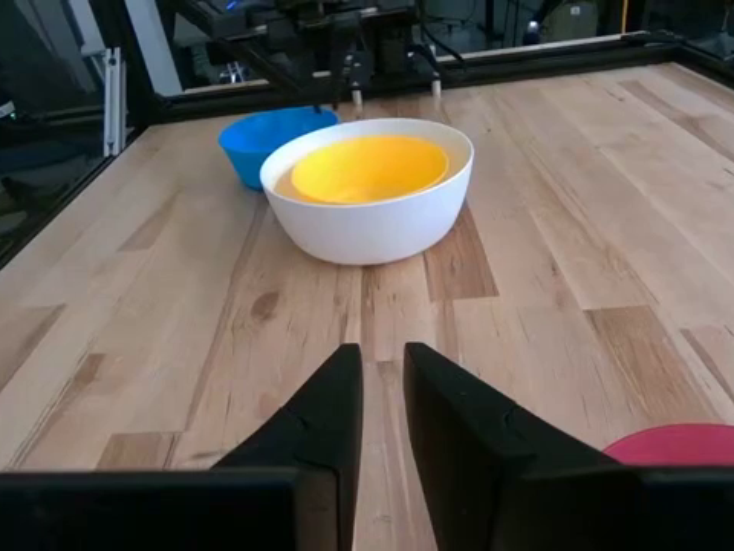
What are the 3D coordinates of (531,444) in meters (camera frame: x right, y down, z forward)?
(0.021, 0.021, 0.063)

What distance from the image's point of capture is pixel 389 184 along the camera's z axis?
0.415m

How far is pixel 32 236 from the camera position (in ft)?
1.491

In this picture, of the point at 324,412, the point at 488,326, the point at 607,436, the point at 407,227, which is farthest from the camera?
the point at 407,227

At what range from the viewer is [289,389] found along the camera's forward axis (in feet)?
0.885

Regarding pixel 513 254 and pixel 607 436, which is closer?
pixel 607 436

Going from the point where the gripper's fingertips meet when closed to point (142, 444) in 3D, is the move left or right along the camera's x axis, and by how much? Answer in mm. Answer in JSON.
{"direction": "left", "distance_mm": 120}

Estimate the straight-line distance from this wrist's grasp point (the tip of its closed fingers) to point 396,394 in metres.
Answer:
0.157

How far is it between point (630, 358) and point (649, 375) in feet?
0.042

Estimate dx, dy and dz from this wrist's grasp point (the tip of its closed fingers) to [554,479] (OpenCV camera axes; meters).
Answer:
(0.014, 0.000, -0.062)

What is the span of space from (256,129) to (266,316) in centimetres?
26.5

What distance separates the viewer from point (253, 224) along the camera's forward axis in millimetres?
429

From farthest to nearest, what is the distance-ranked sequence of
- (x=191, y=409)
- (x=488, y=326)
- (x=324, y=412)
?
1. (x=488, y=326)
2. (x=191, y=409)
3. (x=324, y=412)

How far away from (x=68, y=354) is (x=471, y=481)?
0.322m

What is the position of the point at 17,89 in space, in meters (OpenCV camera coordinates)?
(-0.540, -0.287, 0.727)

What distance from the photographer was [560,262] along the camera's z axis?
338mm

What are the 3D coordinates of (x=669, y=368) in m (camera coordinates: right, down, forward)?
(0.153, 0.047, 0.259)

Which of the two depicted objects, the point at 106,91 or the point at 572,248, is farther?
the point at 106,91

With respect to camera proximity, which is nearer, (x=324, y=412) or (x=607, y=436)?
(x=324, y=412)

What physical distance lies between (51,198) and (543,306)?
1.689 feet

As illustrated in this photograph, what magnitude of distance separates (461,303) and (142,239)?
285 mm

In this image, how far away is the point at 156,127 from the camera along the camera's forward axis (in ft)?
2.297

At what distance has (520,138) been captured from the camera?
51.7 centimetres

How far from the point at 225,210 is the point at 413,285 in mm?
213

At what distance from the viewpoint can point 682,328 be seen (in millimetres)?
279

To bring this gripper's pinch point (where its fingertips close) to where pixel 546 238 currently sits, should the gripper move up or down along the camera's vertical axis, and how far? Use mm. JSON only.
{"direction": "up", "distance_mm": 46}

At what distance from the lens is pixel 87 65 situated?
2.464 feet
